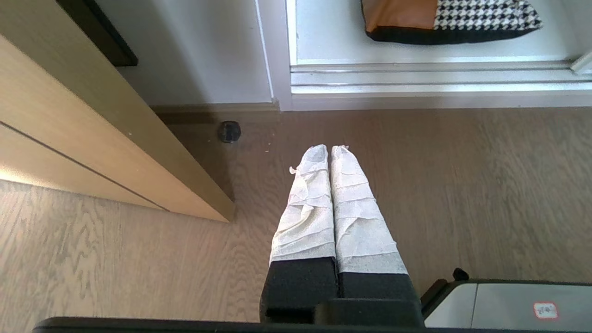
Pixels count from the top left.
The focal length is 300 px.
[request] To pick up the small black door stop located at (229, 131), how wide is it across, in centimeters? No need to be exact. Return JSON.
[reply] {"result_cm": 6}
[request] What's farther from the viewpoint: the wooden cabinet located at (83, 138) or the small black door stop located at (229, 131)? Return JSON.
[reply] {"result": "small black door stop"}
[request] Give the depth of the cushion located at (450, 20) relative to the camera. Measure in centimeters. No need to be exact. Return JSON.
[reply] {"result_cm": 72}
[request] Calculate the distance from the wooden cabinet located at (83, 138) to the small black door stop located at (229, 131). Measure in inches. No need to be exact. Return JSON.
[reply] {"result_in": 20}
